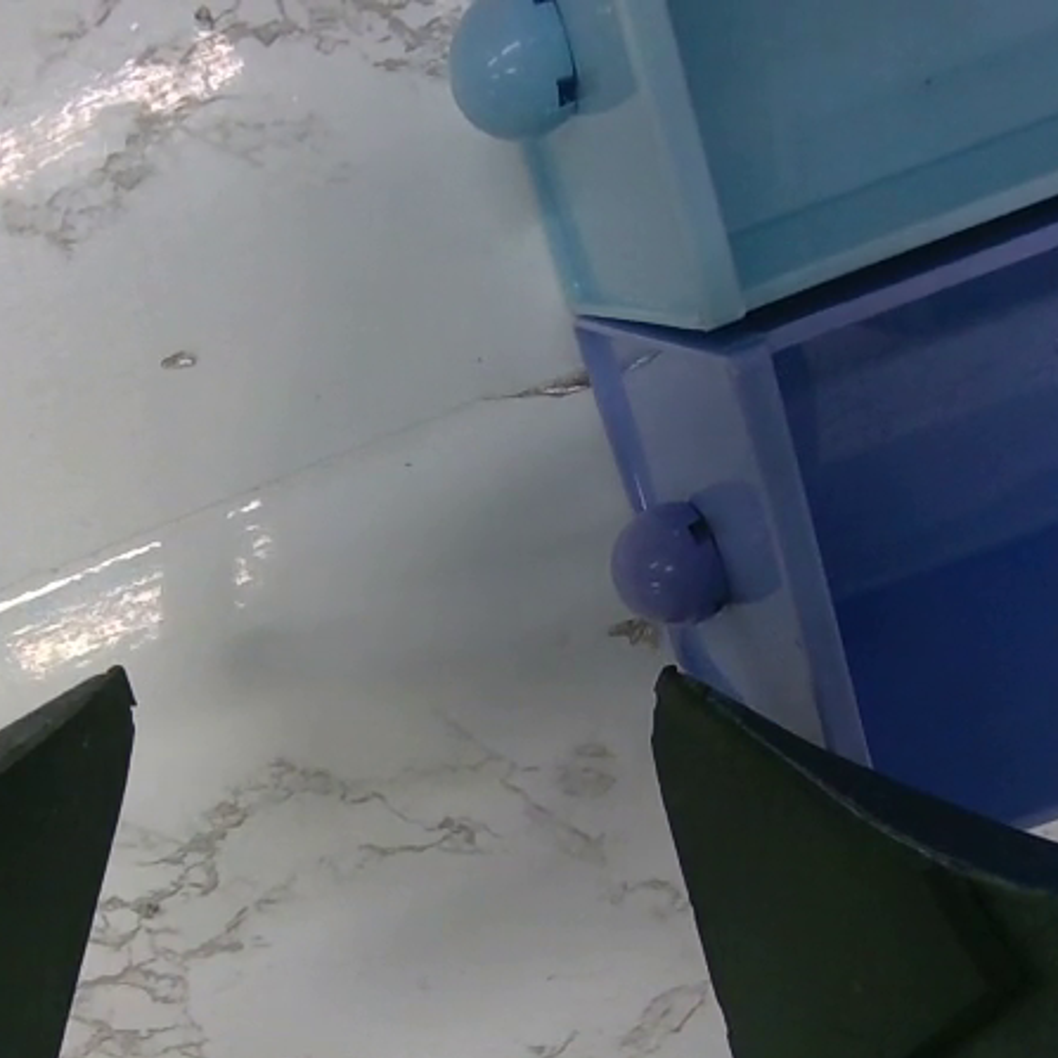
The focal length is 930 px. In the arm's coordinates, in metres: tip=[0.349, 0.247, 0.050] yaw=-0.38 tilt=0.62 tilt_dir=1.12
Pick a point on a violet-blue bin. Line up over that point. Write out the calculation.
Violet-blue bin: pixel (973, 519)
Spot straight below the gripper: (380, 630)
Gap right in the image: about 0.115 m
Gap up in the image: about 0.021 m
Image right, in the arm's axes = (cos(yaw), sin(yaw)) = (cos(-0.38), sin(-0.38)) = (0.929, -0.371)
Image up, in the arm's axes = (-sin(yaw), cos(yaw)) = (0.371, 0.929)
Move = gap right * image right + gap up * image up = 0.115 * (0.929, -0.371) + 0.021 * (0.371, 0.929) = (0.115, -0.023) m
Goal = tip + move = (0.349, 0.247) + (0.115, -0.023) = (0.464, 0.224) m
Distance to move = sqrt(0.115^2 + (-0.023)^2) = 0.117 m
Already lined up (within 0.02 m)? 0.117 >= 0.02, so no
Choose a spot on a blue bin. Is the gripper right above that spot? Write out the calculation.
Blue bin: pixel (876, 119)
Spot straight below the gripper: (380, 630)
Gap right in the image: about 0.087 m
Gap up in the image: about 0.093 m
Image right, in the arm's axes = (cos(yaw), sin(yaw)) = (cos(-0.38), sin(-0.38)) = (0.929, -0.371)
Image up, in the arm's axes = (-sin(yaw), cos(yaw)) = (0.371, 0.929)
Move = gap right * image right + gap up * image up = 0.087 * (0.929, -0.371) + 0.093 * (0.371, 0.929) = (0.115, 0.054) m
Goal = tip + move = (0.349, 0.247) + (0.115, 0.054) = (0.464, 0.301) m
Distance to move = sqrt(0.115^2 + 0.054^2) = 0.127 m
Lined up (within 0.02 m)? 0.127 >= 0.02, so no
